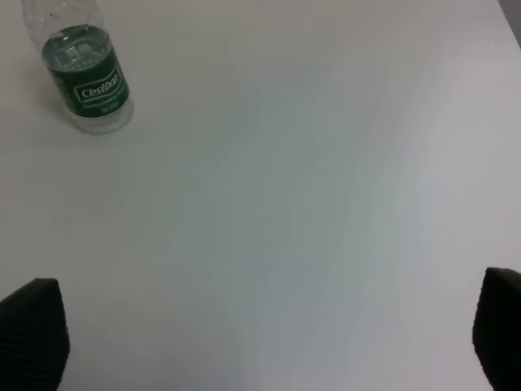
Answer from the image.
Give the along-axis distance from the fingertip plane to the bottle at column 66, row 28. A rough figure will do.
Around 0.28 metres to go.
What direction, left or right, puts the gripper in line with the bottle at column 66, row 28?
Should be left.
